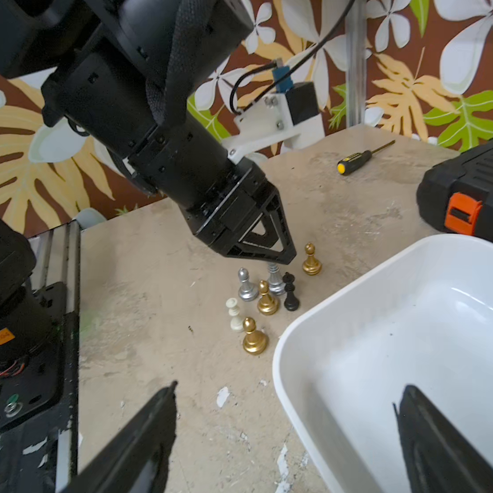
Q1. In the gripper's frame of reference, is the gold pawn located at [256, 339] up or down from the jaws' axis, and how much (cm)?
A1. 14.6 centimetres down

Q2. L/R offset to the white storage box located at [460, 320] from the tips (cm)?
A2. 17.6 centimetres to the right

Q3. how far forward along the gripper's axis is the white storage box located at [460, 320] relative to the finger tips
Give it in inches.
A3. Roughly 6.8 inches

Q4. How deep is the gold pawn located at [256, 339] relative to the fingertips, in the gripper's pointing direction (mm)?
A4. Roughly 171 millimetres

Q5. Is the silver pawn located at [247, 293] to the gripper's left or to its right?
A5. Left

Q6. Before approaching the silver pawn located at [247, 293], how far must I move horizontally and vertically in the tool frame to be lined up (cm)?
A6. 5.0 centimetres to the left and 14.3 centimetres down

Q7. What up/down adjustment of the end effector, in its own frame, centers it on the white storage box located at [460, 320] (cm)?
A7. 12.3 centimetres down

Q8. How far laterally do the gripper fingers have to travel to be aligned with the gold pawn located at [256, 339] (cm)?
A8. 3.2 centimetres to the left

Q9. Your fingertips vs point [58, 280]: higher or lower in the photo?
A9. Lower

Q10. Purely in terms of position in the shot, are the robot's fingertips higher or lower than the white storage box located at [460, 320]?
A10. Lower

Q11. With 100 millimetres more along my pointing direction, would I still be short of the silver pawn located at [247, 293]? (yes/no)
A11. Yes

